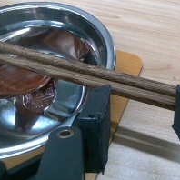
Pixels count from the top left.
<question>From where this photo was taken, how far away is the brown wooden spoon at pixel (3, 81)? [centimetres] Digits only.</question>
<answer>16.9</answer>
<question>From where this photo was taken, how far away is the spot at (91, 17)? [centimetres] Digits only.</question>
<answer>16.5</answer>
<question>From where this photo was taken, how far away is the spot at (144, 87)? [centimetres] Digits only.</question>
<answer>10.3</answer>
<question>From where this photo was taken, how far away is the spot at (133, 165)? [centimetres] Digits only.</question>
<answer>14.3</answer>
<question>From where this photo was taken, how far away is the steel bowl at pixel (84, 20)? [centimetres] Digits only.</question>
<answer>16.7</answer>
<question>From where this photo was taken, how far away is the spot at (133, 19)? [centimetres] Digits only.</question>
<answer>23.5</answer>
